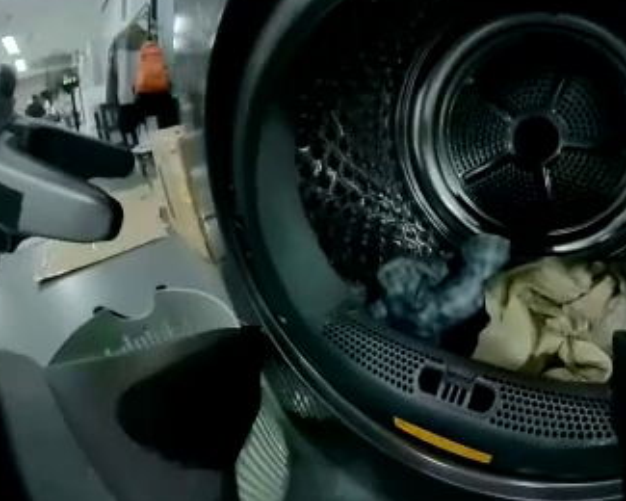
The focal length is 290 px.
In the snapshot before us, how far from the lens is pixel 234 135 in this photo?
246mm

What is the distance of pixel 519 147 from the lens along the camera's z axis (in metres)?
0.445

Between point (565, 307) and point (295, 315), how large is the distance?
0.320 metres

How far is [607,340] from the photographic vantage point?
216mm

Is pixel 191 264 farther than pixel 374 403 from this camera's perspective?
Yes

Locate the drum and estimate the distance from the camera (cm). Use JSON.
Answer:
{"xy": [540, 135], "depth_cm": 40.5}

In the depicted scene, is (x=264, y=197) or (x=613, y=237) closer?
(x=264, y=197)

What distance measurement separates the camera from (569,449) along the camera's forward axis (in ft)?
0.548

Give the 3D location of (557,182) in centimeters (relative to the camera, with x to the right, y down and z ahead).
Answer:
(46.2, -12.1, 41.3)

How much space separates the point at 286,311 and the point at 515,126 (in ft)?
1.705

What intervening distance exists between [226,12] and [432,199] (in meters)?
0.534

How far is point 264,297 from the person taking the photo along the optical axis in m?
0.343

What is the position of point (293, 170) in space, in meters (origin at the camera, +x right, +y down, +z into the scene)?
(-0.021, -0.076, 0.285)

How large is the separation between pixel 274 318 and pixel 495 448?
0.854 ft

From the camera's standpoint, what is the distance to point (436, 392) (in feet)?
0.850

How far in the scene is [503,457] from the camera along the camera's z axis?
208mm

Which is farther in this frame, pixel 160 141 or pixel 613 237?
pixel 160 141

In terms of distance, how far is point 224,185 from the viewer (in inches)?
11.40
